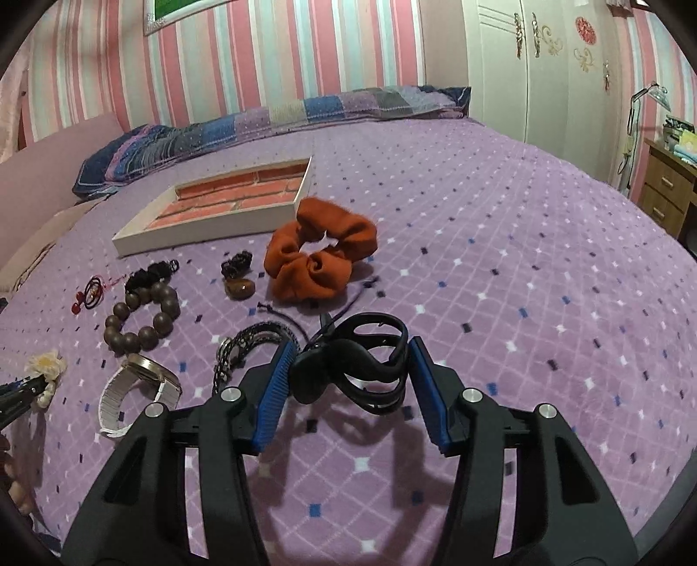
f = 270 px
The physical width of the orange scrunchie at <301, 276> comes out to 9.0cm.
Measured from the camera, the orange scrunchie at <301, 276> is 19.1cm away.
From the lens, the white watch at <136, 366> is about 13.1cm away.
